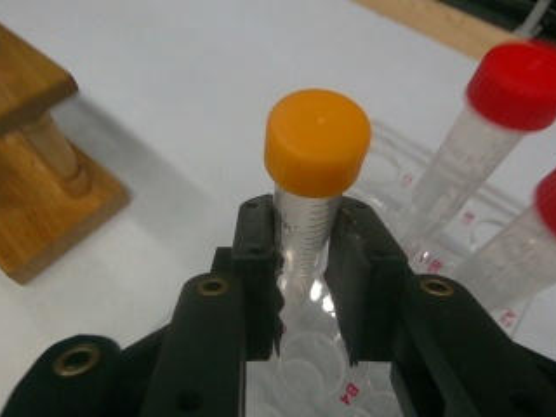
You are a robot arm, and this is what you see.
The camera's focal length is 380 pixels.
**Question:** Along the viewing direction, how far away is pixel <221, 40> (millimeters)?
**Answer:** I'd say 298 millimeters.

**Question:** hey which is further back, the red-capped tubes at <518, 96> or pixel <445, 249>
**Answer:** Pixel <445, 249> sits farther back.

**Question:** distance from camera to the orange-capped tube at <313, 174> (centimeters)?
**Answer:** Maybe 5.9 centimeters.

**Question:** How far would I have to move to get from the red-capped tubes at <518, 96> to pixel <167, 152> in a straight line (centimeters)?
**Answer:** Best guess: 19.2 centimeters.

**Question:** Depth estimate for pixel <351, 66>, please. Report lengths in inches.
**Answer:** Estimated at 11.3 inches.

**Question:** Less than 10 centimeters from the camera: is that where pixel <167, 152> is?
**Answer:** No

